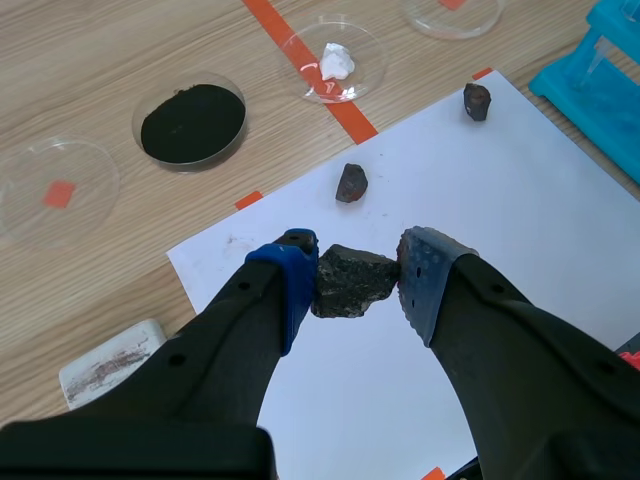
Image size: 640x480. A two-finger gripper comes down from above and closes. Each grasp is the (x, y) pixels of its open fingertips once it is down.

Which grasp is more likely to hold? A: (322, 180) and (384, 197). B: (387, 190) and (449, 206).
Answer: A

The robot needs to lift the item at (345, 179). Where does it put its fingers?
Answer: [[326, 180], [381, 196]]

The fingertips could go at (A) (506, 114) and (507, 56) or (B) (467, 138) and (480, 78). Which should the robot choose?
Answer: B

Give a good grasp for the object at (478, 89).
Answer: [[466, 140], [476, 76]]

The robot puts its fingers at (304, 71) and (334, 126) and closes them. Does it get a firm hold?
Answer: No

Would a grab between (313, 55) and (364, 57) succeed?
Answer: Yes

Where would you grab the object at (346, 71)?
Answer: [[296, 70], [376, 62]]

